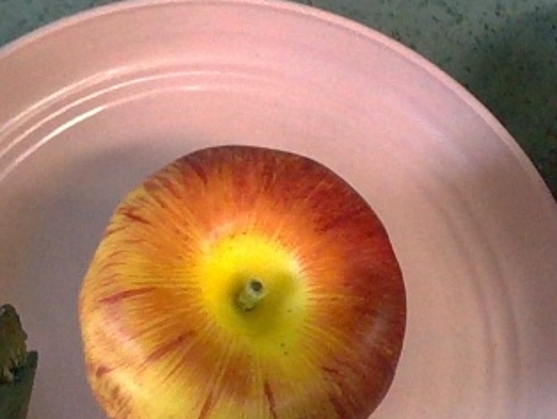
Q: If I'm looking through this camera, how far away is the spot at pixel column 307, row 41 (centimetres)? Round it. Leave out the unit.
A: 22
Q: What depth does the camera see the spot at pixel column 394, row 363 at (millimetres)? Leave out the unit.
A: 145
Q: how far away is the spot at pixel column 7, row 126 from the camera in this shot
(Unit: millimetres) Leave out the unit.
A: 198
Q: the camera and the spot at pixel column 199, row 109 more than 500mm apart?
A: nope
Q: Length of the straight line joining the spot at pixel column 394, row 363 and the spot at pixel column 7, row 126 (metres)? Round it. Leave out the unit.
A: 0.13
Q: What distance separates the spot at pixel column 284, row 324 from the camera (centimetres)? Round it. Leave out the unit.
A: 14
